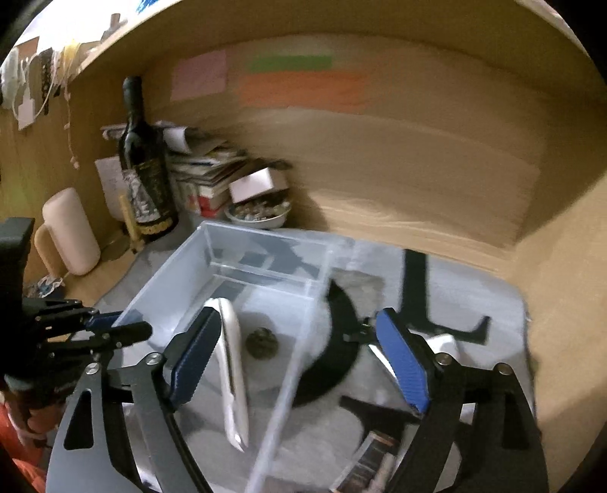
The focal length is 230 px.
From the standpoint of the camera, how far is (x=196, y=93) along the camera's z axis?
1.132 feet

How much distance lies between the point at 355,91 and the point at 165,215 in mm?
338

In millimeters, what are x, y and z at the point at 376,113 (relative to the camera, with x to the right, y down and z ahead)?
(114, -200, 281)

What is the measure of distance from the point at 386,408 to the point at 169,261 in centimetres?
26.1

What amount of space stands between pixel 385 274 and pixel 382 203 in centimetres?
12.1

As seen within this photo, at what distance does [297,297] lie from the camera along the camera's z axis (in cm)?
28.2

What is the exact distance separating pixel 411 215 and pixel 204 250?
319 millimetres

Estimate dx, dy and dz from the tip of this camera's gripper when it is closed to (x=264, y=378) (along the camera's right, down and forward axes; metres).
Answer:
(-0.033, 0.085, 0.070)

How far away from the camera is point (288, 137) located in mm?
352

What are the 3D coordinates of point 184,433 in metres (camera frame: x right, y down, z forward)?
(-0.102, 0.163, 0.143)

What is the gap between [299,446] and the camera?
0.147 meters

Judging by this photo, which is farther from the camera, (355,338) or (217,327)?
(355,338)

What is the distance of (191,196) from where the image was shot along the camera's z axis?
346 millimetres

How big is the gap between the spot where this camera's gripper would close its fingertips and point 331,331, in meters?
0.131

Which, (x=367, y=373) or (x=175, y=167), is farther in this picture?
(x=175, y=167)

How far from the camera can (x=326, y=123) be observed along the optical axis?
0.318 m

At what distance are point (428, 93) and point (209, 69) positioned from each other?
369mm

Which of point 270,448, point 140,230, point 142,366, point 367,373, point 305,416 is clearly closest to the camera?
point 142,366

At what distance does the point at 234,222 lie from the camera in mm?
352

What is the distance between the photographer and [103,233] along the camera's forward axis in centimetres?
35.9

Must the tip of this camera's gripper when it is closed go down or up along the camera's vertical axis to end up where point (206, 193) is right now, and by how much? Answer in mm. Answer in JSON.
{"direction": "up", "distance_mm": 128}

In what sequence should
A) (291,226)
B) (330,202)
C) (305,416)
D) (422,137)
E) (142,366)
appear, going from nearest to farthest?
(142,366) < (305,416) < (422,137) < (330,202) < (291,226)

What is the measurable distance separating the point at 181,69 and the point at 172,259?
396 mm

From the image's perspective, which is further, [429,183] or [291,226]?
[291,226]

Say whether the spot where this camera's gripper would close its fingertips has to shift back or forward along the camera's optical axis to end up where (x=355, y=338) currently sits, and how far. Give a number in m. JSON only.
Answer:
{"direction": "forward", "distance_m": 0.095}

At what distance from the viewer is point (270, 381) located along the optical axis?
7.75 inches

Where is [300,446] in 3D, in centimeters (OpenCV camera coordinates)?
(0.2, 16.5, 14.7)
